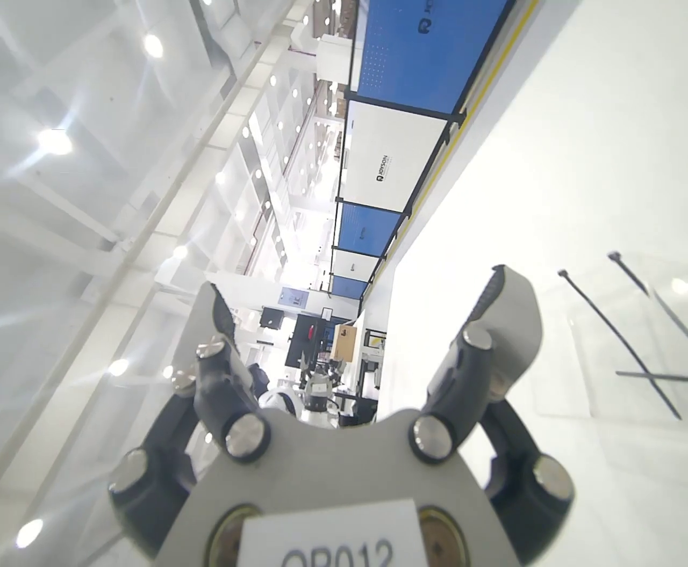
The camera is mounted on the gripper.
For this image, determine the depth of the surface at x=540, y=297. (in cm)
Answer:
25.7
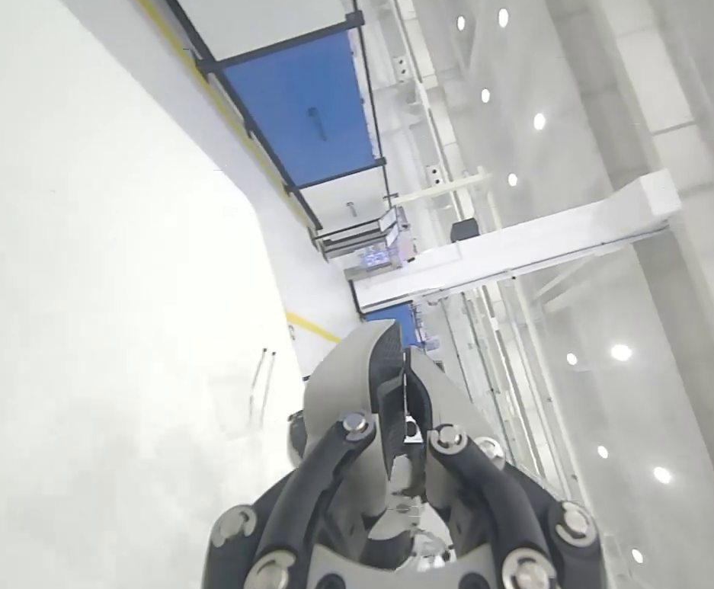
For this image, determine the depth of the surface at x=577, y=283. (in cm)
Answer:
336.1
